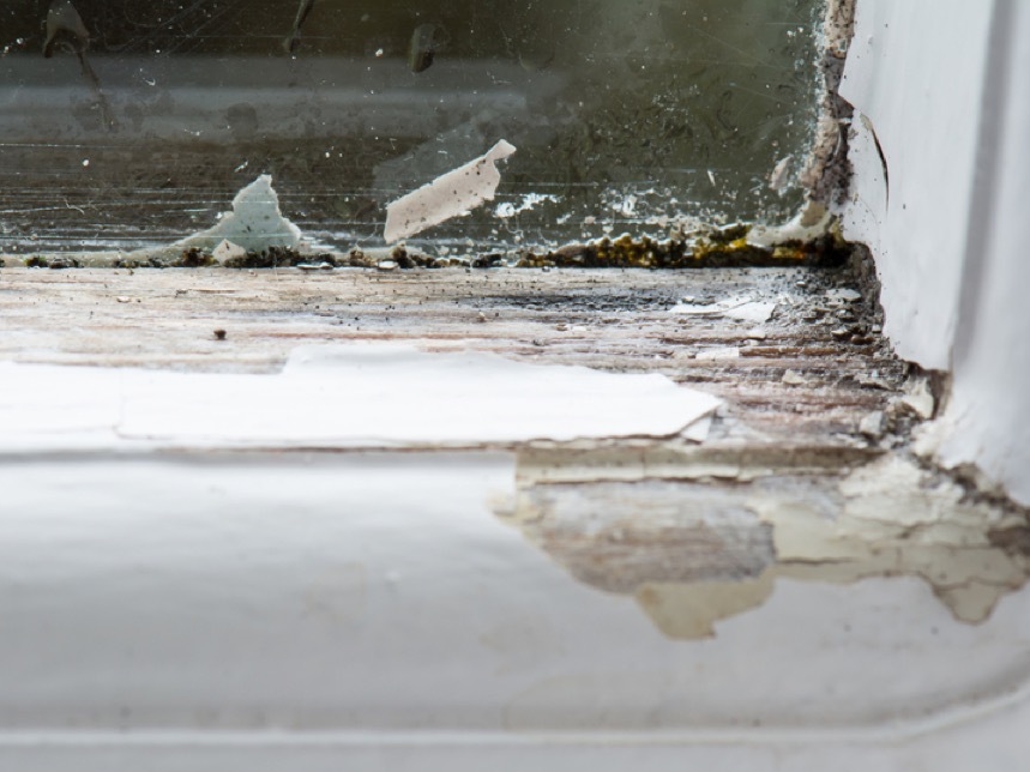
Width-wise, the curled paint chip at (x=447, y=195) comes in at 5 millimetres.
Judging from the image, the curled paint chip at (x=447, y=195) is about 17 millimetres long.
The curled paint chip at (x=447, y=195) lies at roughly 131 millimetres from the camera.
